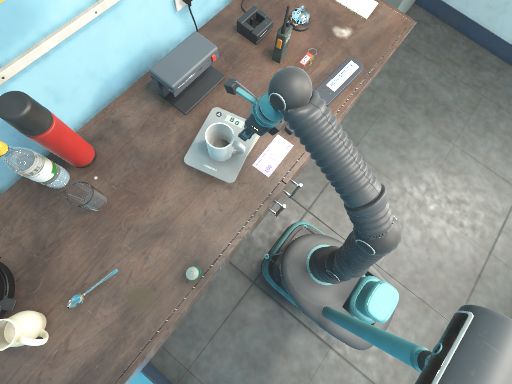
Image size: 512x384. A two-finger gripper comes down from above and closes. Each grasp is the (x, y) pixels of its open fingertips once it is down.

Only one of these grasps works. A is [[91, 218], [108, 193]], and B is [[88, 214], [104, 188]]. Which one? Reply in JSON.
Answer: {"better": "B", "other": "slips"}

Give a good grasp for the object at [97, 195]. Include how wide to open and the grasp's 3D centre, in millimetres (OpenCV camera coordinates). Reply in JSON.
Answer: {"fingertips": [[83, 214], [103, 187]], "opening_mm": 82, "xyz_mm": [-431, 23, 683]}

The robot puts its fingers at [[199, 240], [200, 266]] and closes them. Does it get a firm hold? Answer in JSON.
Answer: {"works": false, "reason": "finger_hits_object"}

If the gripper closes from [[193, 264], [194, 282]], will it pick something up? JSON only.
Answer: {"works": true}

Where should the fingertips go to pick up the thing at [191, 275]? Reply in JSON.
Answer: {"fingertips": [[192, 263], [195, 283]]}

